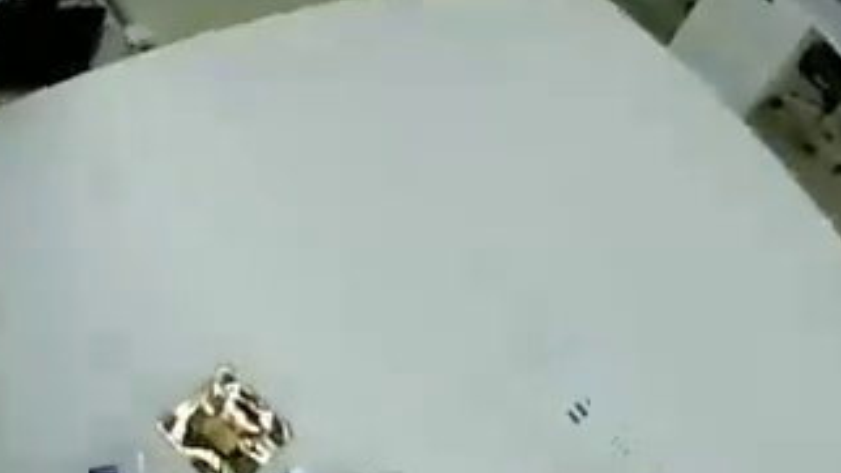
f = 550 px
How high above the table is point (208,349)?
0.000 m.
